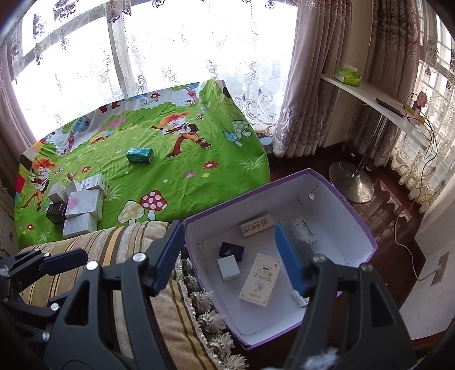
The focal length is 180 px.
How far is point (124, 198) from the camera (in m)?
0.333
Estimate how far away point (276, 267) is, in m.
0.285
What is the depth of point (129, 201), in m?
0.327
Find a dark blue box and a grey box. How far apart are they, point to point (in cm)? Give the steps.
Dark blue box: pixel (232, 250), depth ≈ 33.9 cm
Grey box: pixel (229, 267), depth ≈ 29.3 cm
Offset in the image plane ≈ 1.7 cm
Depth offset = 33.9 - 29.3 = 4.6 cm
Total distance = √(offset in the image plane² + depth offset²) = √(1.7² + 4.6²) = 4.9 cm
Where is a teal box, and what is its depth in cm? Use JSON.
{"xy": [140, 156], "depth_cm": 39.6}
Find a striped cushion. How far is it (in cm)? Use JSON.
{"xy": [114, 250], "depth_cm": 17.8}
